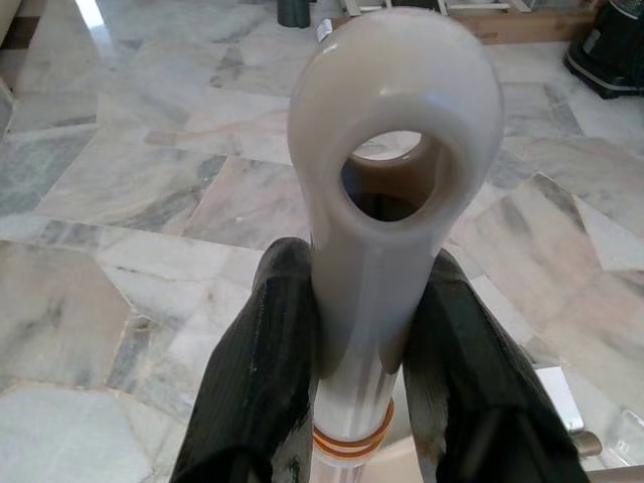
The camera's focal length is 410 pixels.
* **distance camera to pixel (612, 386) (m):** 0.85
* **distance between pixel (406, 341) and pixel (612, 386) (m):** 1.00
* **pixel (473, 228) camera depth (m):** 1.04
* **depth diff pixel (108, 123) - pixel (510, 260) (m):** 0.18
